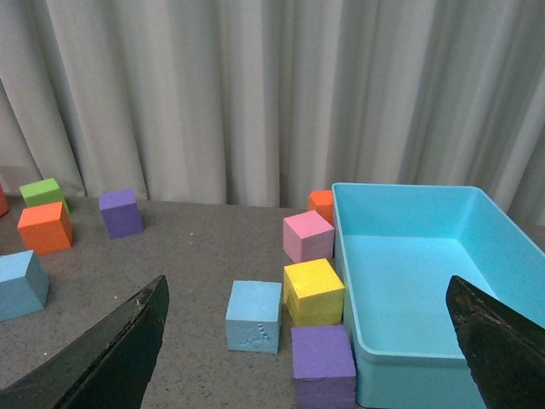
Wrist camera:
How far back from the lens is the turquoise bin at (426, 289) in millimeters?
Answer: approximately 494 mm
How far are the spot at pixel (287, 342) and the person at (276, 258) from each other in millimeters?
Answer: no person in this image
